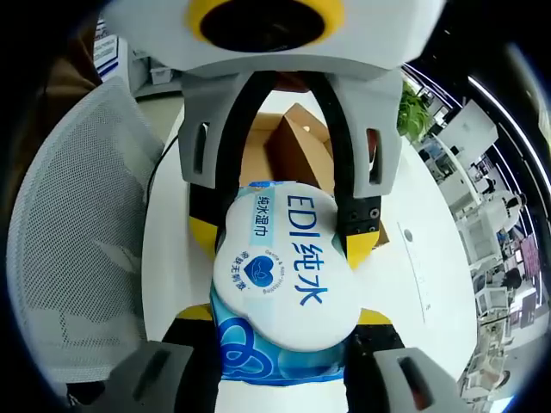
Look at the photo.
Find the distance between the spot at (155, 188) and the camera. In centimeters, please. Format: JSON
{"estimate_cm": 26.4}

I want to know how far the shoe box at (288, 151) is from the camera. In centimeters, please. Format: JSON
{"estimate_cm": 32.5}

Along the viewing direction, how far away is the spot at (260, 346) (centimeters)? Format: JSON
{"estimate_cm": 6.6}

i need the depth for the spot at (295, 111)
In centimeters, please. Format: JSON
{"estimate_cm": 32.6}

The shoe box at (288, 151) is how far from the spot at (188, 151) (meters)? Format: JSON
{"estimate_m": 0.272}

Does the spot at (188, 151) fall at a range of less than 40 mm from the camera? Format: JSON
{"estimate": false}

